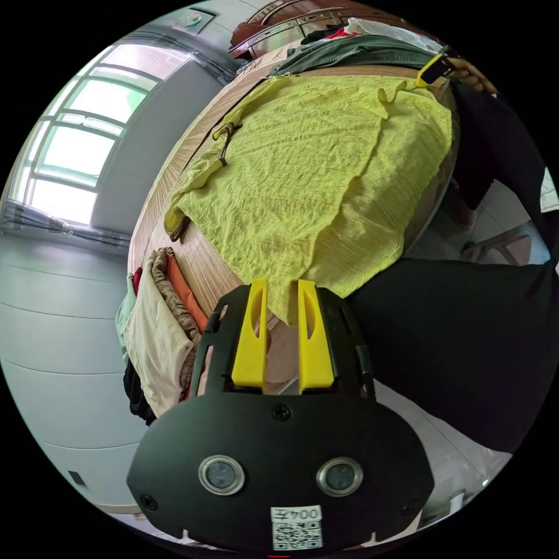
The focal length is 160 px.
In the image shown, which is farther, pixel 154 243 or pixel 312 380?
pixel 154 243

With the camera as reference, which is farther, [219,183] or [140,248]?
[140,248]

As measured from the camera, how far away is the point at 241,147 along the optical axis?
1.078 ft

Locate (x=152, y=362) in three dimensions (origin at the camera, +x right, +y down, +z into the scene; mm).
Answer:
(-255, 154, 246)

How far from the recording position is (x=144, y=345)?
9.82 inches

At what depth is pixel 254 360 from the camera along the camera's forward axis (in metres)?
0.069

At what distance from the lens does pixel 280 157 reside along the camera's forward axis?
243mm

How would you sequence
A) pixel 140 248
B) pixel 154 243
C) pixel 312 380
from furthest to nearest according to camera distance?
pixel 140 248
pixel 154 243
pixel 312 380

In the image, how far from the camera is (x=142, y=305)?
27.4 cm

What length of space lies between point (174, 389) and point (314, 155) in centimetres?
47.8

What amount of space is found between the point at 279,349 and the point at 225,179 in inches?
14.75

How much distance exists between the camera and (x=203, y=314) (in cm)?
29.0

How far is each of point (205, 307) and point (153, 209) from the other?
3.060 feet

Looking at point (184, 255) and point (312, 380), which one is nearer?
point (312, 380)

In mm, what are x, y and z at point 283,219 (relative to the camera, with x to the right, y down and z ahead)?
(4, -92, 222)

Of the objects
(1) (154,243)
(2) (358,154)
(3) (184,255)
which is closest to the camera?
(2) (358,154)

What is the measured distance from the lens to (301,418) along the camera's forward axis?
4.4 cm

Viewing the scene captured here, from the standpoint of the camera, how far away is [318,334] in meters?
0.081

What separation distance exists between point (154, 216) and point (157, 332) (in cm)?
81.6

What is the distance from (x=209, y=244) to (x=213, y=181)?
0.588ft

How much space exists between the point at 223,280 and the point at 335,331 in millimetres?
233

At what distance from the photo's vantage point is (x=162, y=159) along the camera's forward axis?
4.602 ft

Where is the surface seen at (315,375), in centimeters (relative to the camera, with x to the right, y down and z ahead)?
(1.5, 3.9, 6.4)
